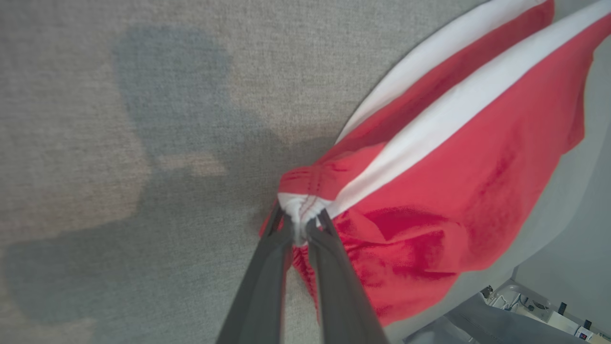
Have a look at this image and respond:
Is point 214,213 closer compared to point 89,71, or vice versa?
point 89,71

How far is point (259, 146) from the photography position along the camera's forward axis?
131mm

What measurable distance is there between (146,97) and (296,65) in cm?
7.5

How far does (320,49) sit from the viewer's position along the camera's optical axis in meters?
0.134

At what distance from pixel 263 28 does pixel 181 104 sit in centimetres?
5.6

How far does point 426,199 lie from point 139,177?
7.48 inches

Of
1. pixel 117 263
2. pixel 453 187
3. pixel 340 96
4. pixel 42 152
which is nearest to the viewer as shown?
pixel 42 152

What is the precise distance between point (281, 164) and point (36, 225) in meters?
0.113

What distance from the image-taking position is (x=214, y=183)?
0.125m

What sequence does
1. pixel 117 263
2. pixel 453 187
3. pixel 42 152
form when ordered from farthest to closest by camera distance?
pixel 453 187 → pixel 117 263 → pixel 42 152

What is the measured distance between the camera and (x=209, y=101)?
4.53 inches

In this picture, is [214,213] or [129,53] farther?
[214,213]

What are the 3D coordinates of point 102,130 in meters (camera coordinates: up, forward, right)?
(0.016, 0.099, -0.086)

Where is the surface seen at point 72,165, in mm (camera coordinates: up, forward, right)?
(1, 97, -98)

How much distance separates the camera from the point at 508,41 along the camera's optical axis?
17.7 cm

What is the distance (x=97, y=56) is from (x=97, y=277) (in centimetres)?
10.2

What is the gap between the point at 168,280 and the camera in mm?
127

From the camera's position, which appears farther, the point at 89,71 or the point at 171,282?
the point at 171,282

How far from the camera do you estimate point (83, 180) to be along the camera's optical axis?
10.0cm

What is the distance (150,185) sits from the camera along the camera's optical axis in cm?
11.2

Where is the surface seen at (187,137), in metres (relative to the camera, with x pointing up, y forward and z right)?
(0.014, 0.114, -0.056)

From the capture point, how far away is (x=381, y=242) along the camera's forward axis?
0.164 metres

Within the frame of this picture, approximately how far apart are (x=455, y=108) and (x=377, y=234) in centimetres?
9.3
